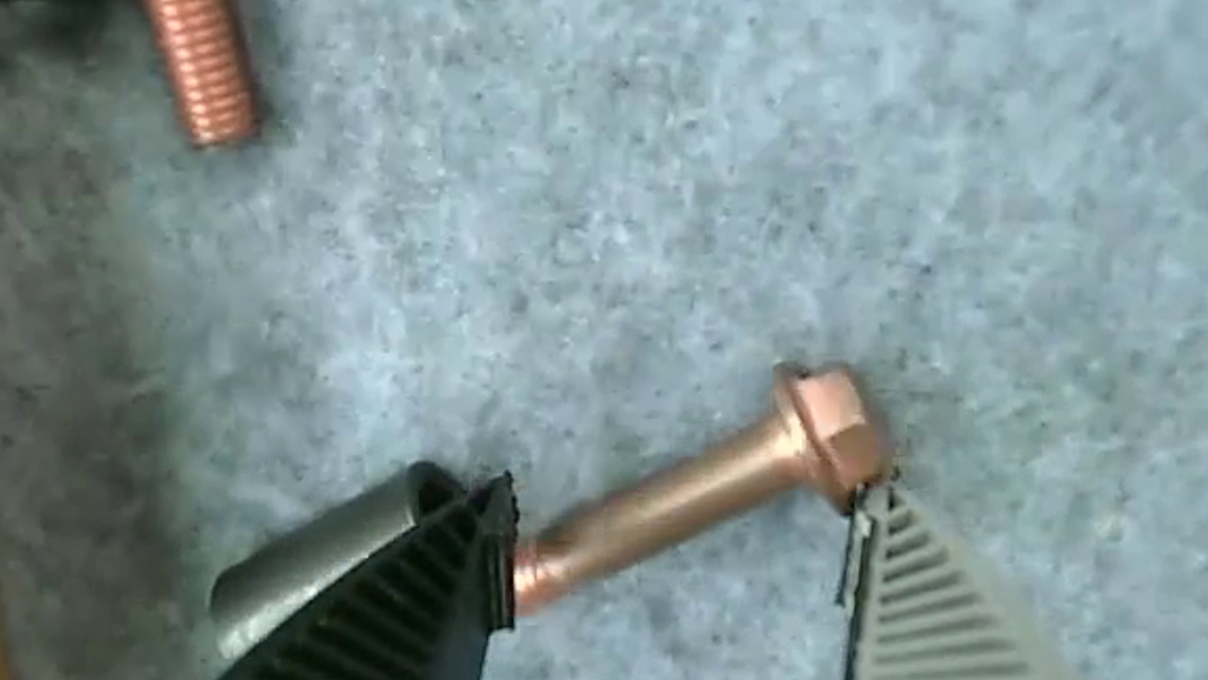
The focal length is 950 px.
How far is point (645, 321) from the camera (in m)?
0.123
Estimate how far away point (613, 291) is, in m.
0.122
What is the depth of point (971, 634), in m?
0.096
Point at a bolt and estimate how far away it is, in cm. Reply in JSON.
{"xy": [819, 441], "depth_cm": 11.5}
